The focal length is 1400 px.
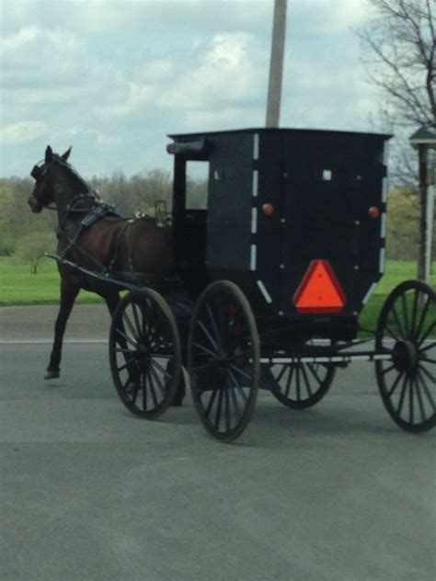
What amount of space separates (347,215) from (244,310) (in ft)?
3.73

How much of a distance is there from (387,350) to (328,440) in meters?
0.80

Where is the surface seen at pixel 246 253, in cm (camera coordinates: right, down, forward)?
(19, -26, 964)

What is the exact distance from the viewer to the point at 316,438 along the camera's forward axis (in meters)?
10.1

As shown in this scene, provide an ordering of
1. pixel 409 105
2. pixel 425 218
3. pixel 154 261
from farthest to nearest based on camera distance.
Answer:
pixel 409 105, pixel 425 218, pixel 154 261

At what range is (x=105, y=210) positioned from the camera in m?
13.0

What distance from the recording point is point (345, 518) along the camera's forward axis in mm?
7281

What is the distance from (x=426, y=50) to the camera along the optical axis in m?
27.3

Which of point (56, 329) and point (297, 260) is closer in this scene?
point (297, 260)

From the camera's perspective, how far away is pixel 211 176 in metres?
10.3

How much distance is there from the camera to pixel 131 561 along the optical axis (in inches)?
250

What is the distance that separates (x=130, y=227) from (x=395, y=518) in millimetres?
5215

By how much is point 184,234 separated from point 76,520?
4436 mm

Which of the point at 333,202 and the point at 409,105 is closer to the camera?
the point at 333,202

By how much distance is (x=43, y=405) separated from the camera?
1176 centimetres

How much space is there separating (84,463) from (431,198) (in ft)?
42.6

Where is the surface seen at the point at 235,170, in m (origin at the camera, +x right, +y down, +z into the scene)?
(0.13, -0.85, 9.84)

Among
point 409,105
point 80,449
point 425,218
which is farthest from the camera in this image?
point 409,105

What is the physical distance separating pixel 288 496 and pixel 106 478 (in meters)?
1.17

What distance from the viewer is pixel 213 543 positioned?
6680 millimetres

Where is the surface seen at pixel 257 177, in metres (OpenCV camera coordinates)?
(0.27, -0.77, 9.56)

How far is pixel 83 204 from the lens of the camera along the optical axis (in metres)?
13.5

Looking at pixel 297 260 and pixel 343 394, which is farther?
pixel 343 394
